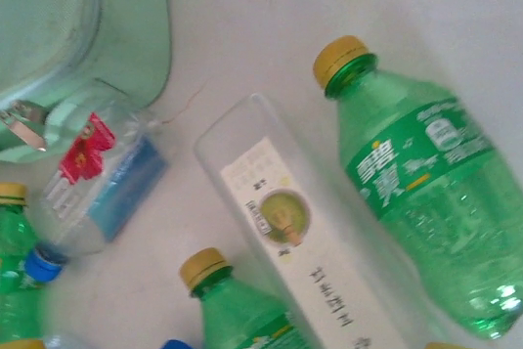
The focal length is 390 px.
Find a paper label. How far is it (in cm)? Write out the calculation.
Pixel: (353, 327)
Edge pixels: (282, 279), (341, 241)
Apparent size = √((341 - 282)² + (279 - 241)²) = 70 px
Real size ≈ 3.4 cm
Depth = focal length × real size / apparent size = 390 × 3.4 / 70 = 18.9 cm
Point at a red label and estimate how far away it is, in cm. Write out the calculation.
Pixel: (81, 161)
Edge pixels: (70, 183), (106, 127)
Apparent size = √((106 - 70)² + (183 - 127)²) = 67 px
Real size ≈ 4.9 cm
Depth = focal length × real size / apparent size = 390 × 4.9 / 67 = 28.5 cm
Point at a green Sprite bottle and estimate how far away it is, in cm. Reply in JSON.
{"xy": [416, 156], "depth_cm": 16.4}
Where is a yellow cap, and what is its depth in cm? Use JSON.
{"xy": [344, 49], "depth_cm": 19.9}
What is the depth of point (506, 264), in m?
0.150
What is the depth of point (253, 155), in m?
0.203
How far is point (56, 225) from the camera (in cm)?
28.2
